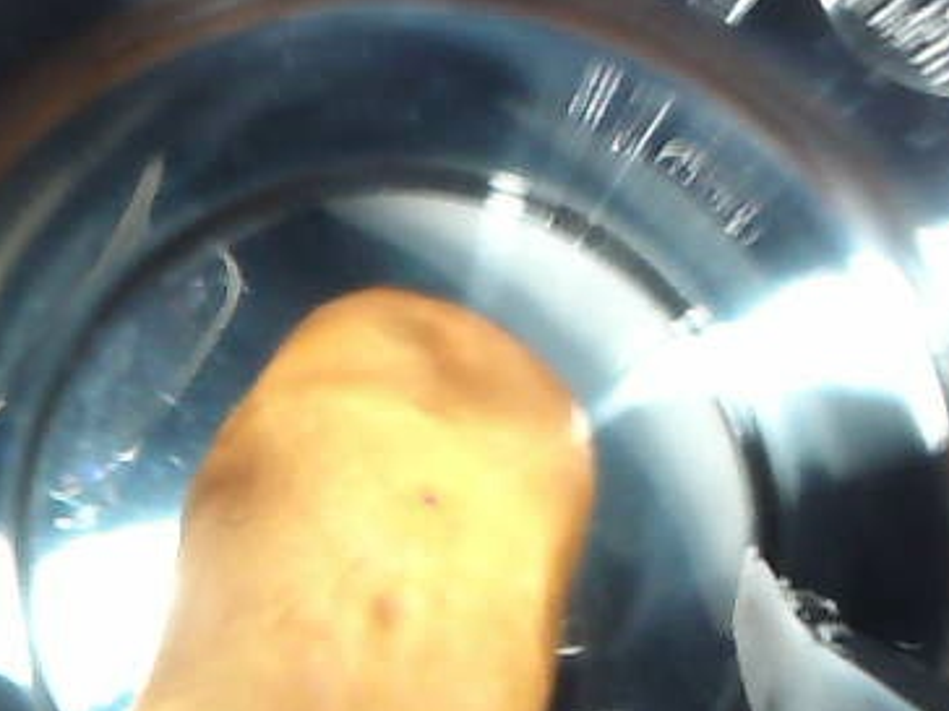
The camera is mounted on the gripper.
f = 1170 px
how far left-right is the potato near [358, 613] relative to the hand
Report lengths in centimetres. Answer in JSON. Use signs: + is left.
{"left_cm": -0.2}
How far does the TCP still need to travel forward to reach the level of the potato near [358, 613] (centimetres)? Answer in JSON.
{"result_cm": 1.2}
